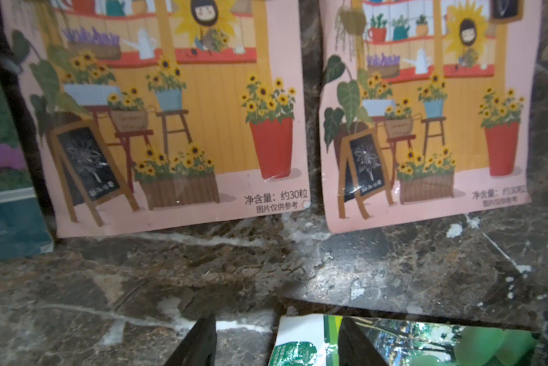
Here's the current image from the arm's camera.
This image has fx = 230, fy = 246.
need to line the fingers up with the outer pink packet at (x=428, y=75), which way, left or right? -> right
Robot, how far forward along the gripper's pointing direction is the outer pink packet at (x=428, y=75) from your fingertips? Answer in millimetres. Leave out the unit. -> 57
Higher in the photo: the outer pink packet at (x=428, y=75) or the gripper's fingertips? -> the outer pink packet at (x=428, y=75)
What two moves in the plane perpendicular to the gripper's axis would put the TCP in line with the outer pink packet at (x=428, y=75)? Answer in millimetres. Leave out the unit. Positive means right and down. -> 72, -90
